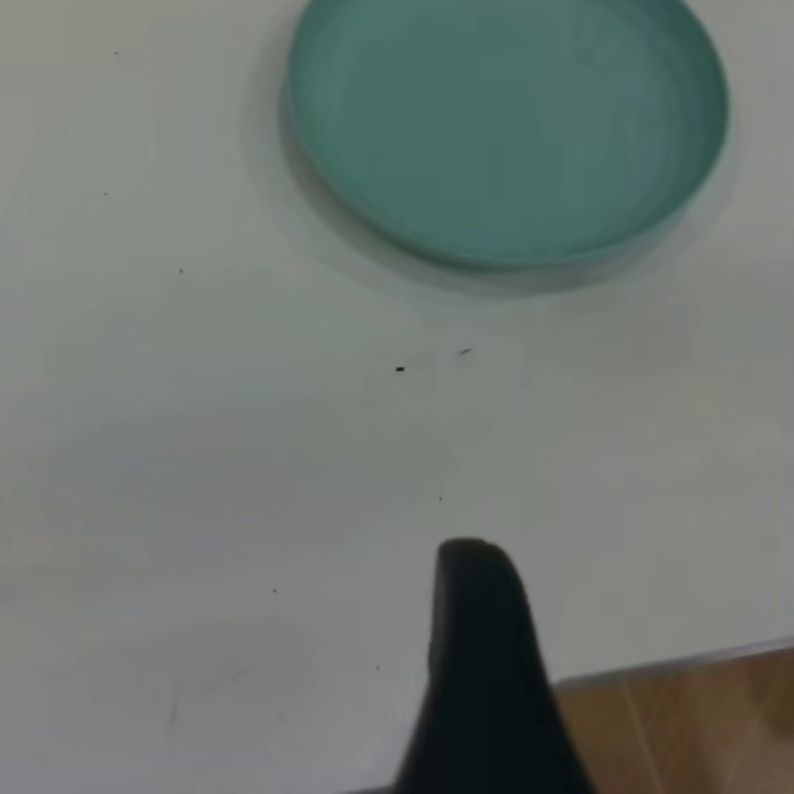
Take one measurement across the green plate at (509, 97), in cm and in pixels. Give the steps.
True span ≈ 19.8 cm
Opposite edges: (288, 77), (728, 113)
Span in the image = √((728 − 288)² + (113 − 77)²) = 441 px
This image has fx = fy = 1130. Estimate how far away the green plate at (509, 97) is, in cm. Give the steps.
Distance from the camera = focal length × true span ÷ span in the image = 1130 × 19.8 ÷ 441 = 50.7 cm
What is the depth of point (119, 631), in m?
0.422
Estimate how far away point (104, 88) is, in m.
0.537
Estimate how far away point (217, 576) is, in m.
0.431
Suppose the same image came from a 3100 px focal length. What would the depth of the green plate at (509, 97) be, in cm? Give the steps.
Distance from the camera = focal length × true span ÷ span in the image = 3100 × 19.8 ÷ 441 = 139.2 cm
